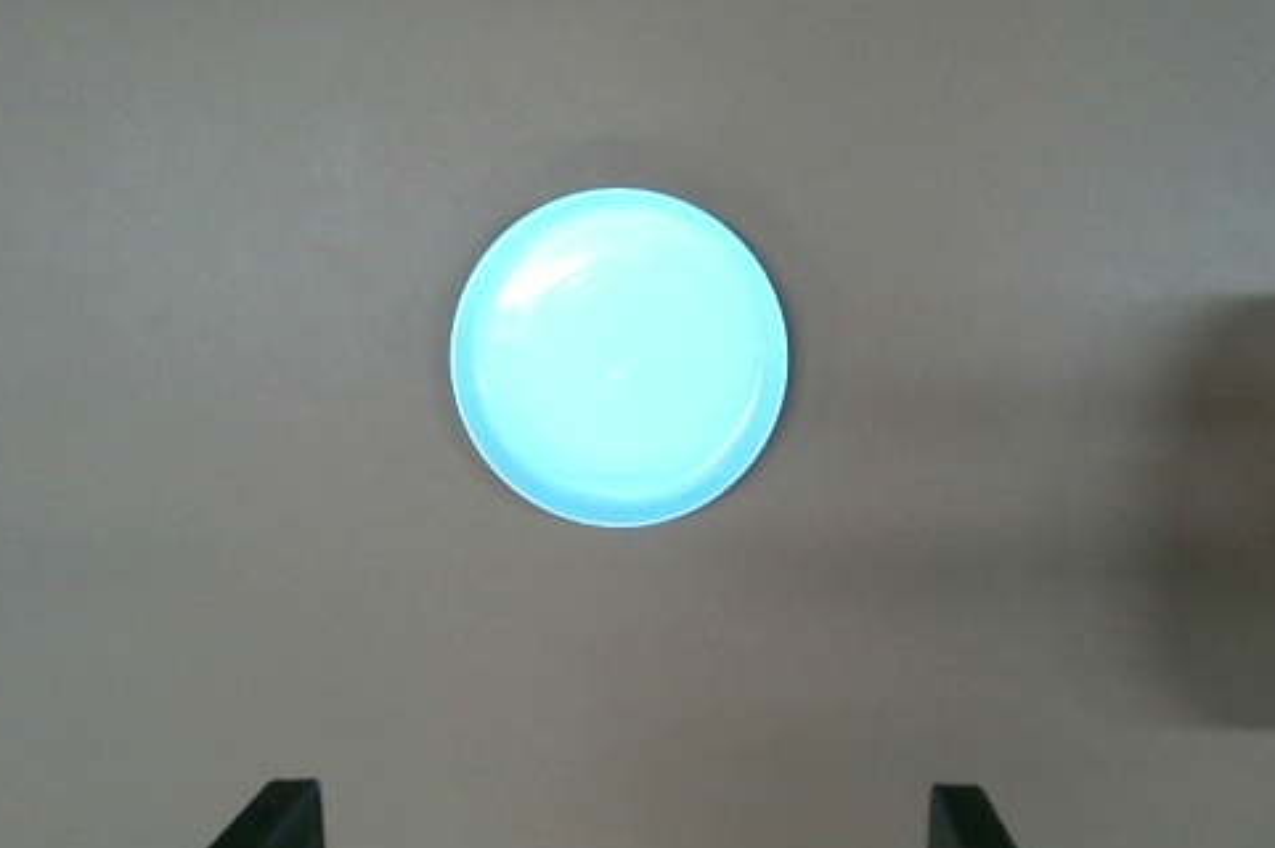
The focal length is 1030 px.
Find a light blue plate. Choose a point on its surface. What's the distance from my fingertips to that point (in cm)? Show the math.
Where the fingertips would meet: at (625, 842), depth ≈ 16.4 cm
Light blue plate: at (621, 359), depth ≈ 57.5 cm
Ahead = object depth − fingertip depth = 57.5 − 16.4 = 41.1 cm
Right of the fingertips ≈ -2.8 cm
Down from the fingertips ≈ -11.5 cm
Total distance = √(ahead² + right² + down²) = √(41.1² + (-2.8)² + (-11.5)²) = 42.8 cm
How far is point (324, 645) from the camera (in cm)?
60.3
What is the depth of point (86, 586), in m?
0.598
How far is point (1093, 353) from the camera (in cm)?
58.4
